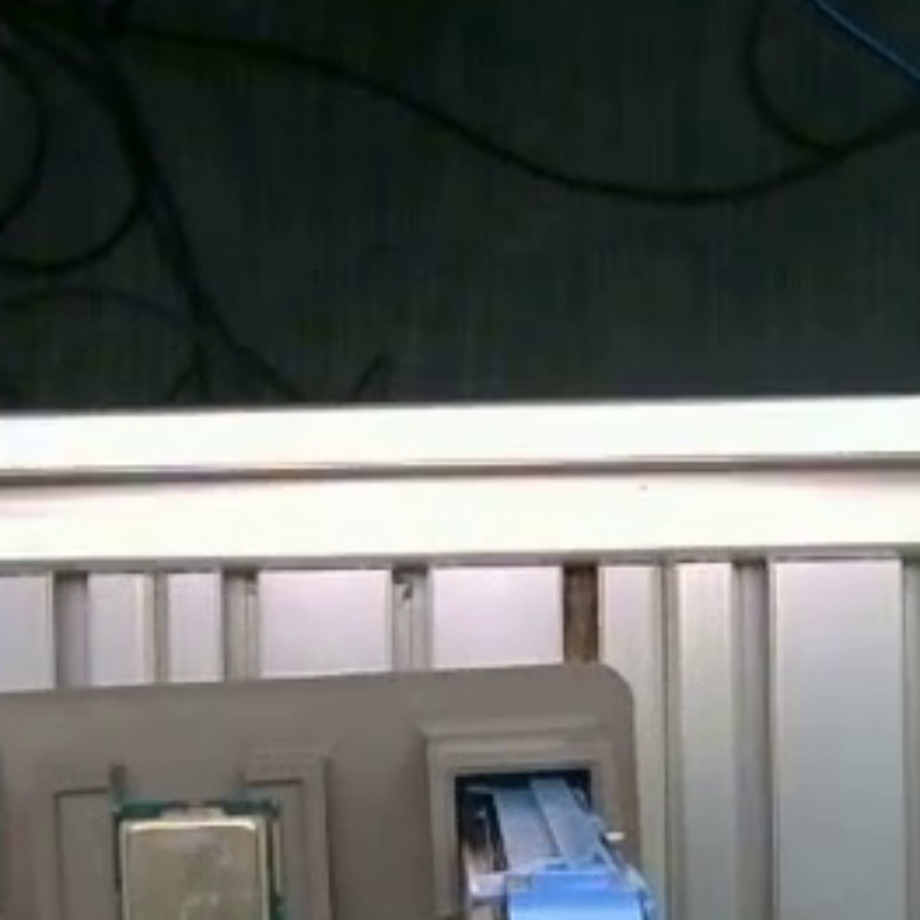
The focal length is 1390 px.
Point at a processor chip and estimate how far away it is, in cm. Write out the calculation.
Location: (197, 865)
Edges: (121, 888), (275, 883)
Size in the image = sqrt((275 - 121)^2 + (888 - 883)^2) = 154 px
Actual size ≈ 3.4 cm
Distance from the camera = focal length * actual size / size in the image = 1390 * 3.4 / 154 = 30.7 cm
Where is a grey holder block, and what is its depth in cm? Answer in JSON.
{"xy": [285, 778], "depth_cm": 30.7}
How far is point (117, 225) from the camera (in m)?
1.155
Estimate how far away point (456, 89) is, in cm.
114.9
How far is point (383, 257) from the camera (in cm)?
114.9
